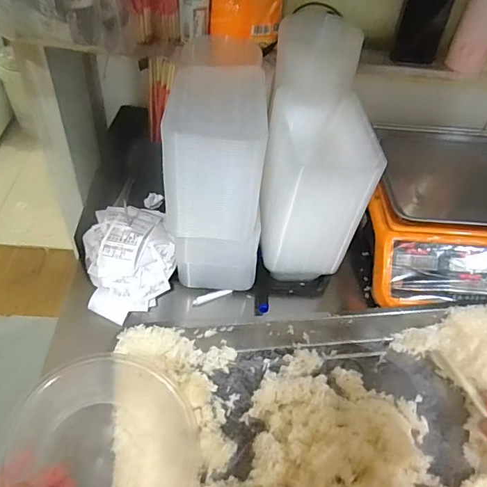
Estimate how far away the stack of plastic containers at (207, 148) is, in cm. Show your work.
Opposite edges: (214, 36), (214, 289)
True size ~ 35.8 cm
Size in pixels = 289 - 36 = 253 px
Focal length ~ 440 px
Depth = focal length * true size / size in pixels = 440 * 35.8 / 253 = 62.3 cm
